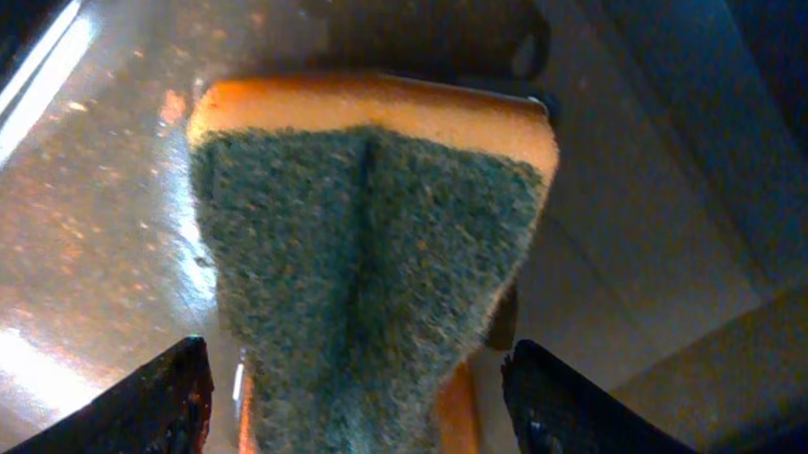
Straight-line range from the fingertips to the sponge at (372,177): 0.047 meters.
